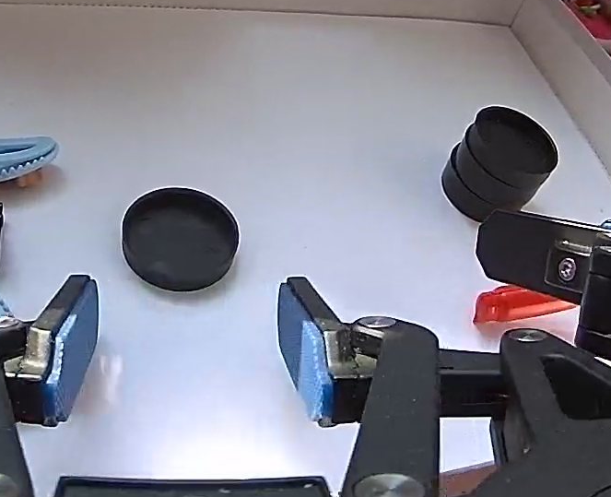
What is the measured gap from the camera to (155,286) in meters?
0.190

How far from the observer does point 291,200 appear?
22.5cm

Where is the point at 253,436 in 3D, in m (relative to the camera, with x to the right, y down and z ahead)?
(-0.012, 0.048, 0.171)

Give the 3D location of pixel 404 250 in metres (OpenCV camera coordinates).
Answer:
(0.032, 0.001, 0.224)

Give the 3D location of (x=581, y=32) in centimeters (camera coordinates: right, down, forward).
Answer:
(13.2, -9.4, 29.3)

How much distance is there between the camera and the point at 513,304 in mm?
208

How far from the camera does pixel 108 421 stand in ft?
0.530

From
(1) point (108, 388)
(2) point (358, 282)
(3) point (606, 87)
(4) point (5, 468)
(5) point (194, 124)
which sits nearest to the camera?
(4) point (5, 468)

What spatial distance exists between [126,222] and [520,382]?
13.1cm

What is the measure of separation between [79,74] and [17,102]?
0.092 feet

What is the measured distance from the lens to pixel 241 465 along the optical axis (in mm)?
165

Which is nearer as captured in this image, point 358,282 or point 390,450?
point 390,450

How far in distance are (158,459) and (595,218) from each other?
19.1 cm

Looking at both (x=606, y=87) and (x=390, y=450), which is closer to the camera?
(x=390, y=450)

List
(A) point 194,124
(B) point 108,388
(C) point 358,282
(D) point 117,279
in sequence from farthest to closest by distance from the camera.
1. (A) point 194,124
2. (C) point 358,282
3. (D) point 117,279
4. (B) point 108,388

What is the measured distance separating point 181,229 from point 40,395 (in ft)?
0.343

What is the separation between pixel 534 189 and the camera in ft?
0.760

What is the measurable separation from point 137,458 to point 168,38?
0.171 meters

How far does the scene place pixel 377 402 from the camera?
84 mm

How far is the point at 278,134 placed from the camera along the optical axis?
24.3 centimetres

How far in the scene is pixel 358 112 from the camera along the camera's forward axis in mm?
262

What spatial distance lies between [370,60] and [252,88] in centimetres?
6.0

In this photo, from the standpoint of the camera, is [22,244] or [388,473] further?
[22,244]
